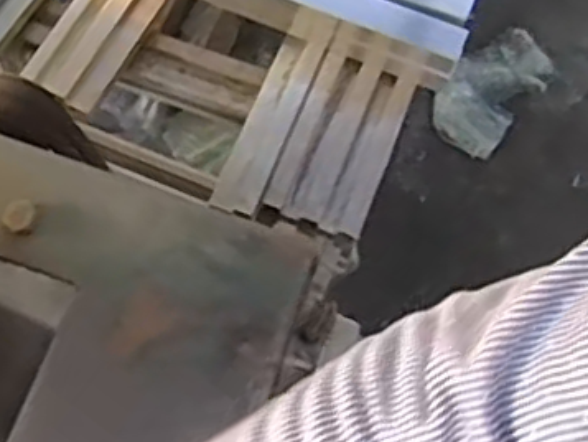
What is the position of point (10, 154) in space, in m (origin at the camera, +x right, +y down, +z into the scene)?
(-0.215, -0.050, 0.693)

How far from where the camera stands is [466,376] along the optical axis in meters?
0.342

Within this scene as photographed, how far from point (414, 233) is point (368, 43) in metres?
0.636

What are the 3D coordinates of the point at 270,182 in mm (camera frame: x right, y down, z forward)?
(-23, -38, 916)

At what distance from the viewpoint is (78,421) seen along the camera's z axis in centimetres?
63.9

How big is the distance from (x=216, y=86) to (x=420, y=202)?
66.1cm

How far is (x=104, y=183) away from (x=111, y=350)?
0.126 metres

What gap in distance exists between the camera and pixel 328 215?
90.3 centimetres

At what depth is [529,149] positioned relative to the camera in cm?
163.4

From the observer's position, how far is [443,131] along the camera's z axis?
160.1 centimetres

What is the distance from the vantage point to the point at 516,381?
0.328m

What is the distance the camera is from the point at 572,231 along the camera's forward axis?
5.418 feet

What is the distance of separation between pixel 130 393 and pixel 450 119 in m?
1.065

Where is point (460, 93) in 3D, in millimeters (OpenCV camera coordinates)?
(283, -220, 1628)

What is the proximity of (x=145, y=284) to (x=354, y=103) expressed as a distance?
14.60 inches

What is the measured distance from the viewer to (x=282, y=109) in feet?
3.147

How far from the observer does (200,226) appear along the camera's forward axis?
0.697 meters
